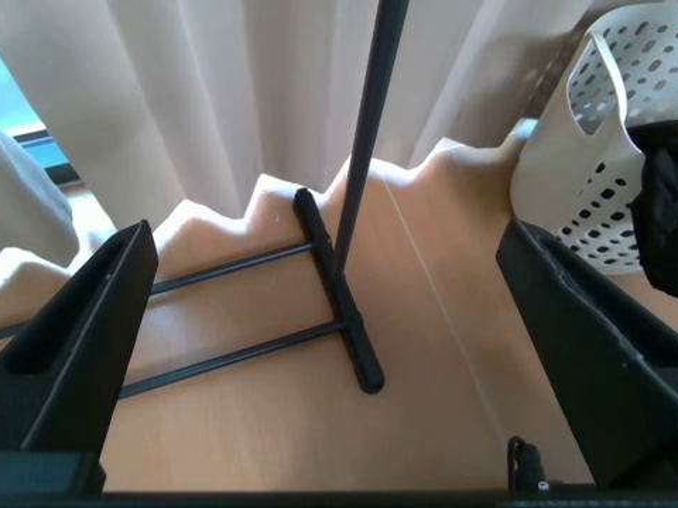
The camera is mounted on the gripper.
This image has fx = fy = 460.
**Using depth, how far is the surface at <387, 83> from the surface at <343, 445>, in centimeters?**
The distance separating the surface at <387, 83> and the surface at <343, 445> is roughly 55.3 centimeters.

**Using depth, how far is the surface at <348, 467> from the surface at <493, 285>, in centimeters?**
The distance separating the surface at <348, 467> and the surface at <493, 285> is roughly 41.9 centimeters.

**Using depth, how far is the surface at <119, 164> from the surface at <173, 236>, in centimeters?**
The distance separating the surface at <119, 164> and the surface at <173, 236> is roughly 23.2 centimeters.

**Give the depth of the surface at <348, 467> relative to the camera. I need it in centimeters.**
The surface at <348, 467> appears at a camera distance of 71.8 centimeters.

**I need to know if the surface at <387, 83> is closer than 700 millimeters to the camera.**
yes

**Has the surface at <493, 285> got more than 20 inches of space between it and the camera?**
yes

